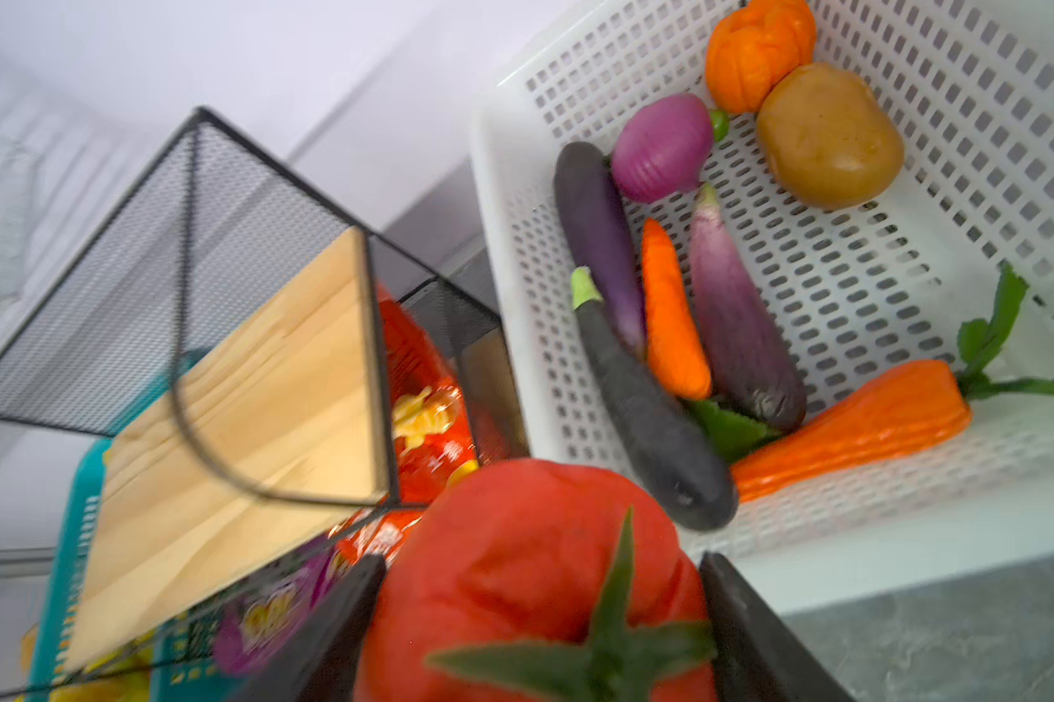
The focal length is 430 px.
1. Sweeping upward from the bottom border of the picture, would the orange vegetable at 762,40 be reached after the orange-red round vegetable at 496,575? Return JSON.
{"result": "yes"}
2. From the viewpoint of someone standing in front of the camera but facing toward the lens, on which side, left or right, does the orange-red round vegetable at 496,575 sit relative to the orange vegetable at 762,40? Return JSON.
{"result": "right"}
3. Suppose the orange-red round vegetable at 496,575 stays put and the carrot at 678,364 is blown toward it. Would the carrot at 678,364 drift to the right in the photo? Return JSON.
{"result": "no"}
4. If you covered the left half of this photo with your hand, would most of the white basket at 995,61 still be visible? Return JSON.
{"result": "yes"}
